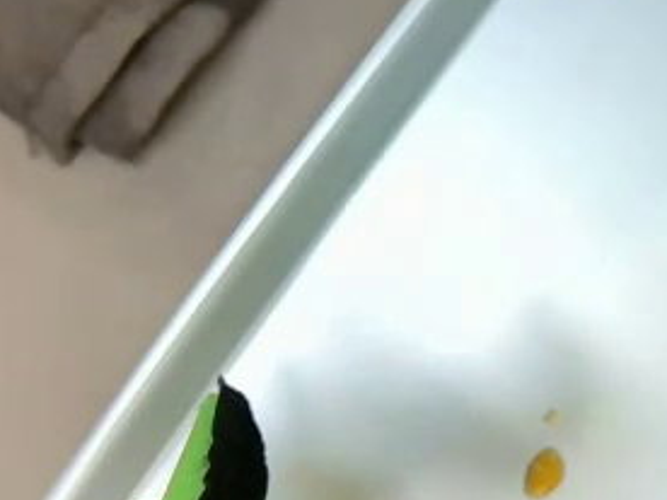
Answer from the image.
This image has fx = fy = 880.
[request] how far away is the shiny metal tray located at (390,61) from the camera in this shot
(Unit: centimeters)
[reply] 22.8 centimeters
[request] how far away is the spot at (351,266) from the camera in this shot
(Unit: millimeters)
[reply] 248 millimeters
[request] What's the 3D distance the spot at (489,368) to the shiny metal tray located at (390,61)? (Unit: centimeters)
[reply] 9.0 centimeters
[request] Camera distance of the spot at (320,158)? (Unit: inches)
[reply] 9.0 inches
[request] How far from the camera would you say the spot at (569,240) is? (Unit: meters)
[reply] 0.249 meters
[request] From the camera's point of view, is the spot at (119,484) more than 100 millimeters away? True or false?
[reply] true
